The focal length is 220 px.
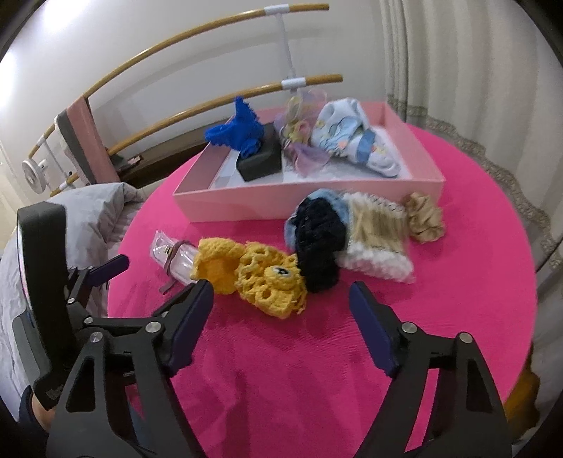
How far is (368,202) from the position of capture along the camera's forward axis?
17.1cm

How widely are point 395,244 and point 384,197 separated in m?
0.055

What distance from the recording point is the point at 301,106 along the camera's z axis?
0.849 feet

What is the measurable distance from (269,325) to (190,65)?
1611 millimetres

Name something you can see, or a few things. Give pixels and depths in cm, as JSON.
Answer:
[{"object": "round desk", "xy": [457, 282], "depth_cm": 14.1}, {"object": "beige scrunchie", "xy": [424, 218], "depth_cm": 16.1}]

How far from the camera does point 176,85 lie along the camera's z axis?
1.167 meters

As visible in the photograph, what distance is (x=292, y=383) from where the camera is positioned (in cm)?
12.6

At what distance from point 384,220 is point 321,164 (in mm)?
127

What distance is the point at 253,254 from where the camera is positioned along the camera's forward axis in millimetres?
161

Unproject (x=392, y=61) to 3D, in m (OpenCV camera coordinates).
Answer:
(0.782, -1.132, 1.007)

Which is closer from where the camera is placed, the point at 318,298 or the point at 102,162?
the point at 318,298

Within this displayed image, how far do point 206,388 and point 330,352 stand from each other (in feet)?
0.333

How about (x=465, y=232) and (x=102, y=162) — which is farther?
(x=102, y=162)

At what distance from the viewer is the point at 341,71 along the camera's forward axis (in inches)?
50.03

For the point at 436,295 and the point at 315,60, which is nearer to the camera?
the point at 436,295

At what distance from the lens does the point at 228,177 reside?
0.998 feet

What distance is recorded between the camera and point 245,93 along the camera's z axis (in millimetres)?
1039

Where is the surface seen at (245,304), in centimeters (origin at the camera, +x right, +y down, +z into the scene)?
(-2.8, 6.6, 17.6)
